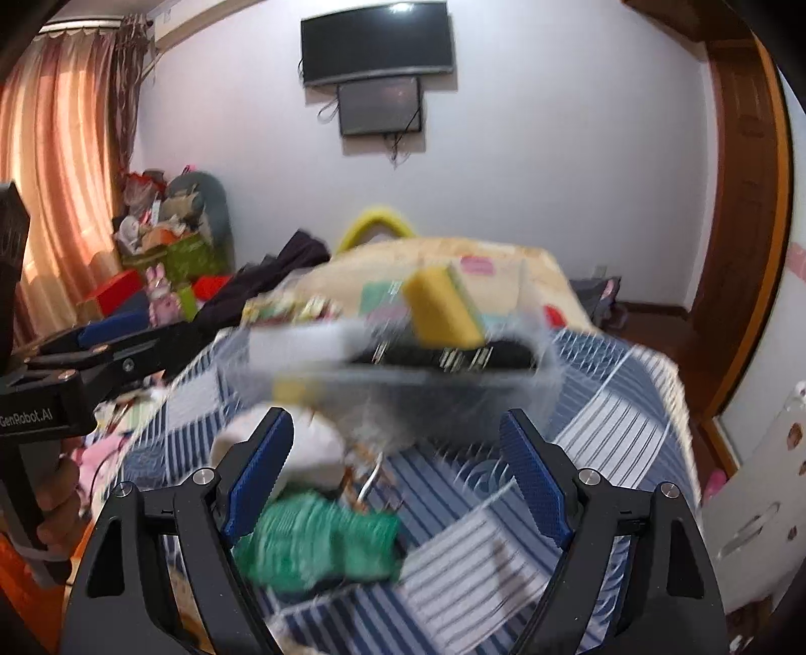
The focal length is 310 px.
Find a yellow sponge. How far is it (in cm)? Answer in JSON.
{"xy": [446, 319], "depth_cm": 20.2}
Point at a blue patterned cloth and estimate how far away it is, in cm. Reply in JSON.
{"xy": [479, 565], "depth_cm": 14.3}
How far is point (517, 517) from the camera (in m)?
0.165
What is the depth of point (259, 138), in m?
1.327
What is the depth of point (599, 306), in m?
1.305
